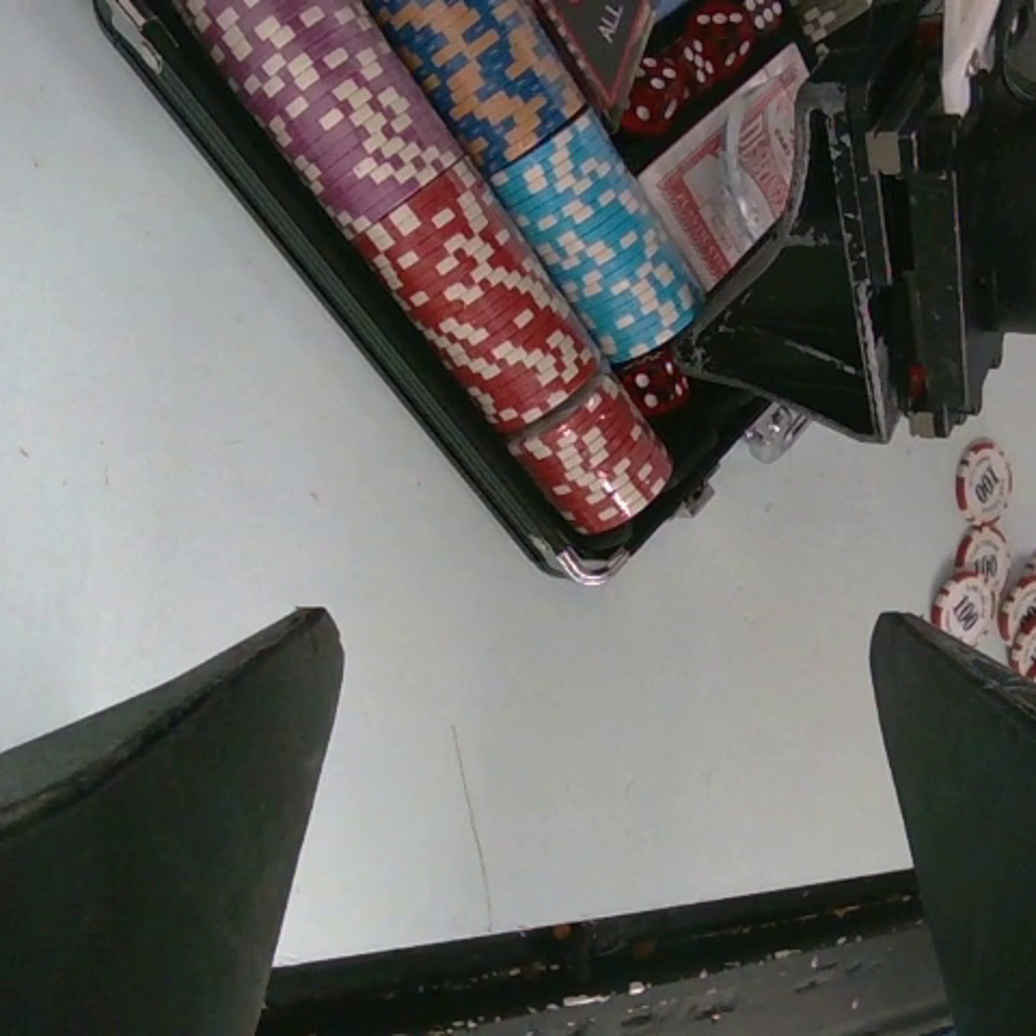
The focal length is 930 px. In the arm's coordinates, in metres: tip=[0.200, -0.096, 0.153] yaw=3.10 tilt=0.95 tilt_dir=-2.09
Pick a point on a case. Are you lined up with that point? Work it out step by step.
Case: at (581, 566)
Going straight down, the gripper lands at: (325, 549)
Offset right in the image ≈ 0.068 m
Offset up in the image ≈ -0.006 m
Image right, in the arm's axes = (cos(yaw), sin(yaw)) = (cos(3.10), sin(3.10)) = (-0.999, 0.042)
Image up, in the arm's axes = (-sin(yaw), cos(yaw)) = (-0.042, -0.999)
Move = offset right × image right + offset up × image up = 0.068 × (-0.999, 0.042) + (-0.006) × (-0.042, -0.999) = (-0.068, 0.009) m
New position = tip + move = (0.200, -0.096) + (-0.068, 0.009) = (0.132, -0.087) m
Distance to move = √((-0.068)² + 0.009²) = 0.069 m
Lined up (within 0.02 m)? 0.069 ≥ 0.02, so no
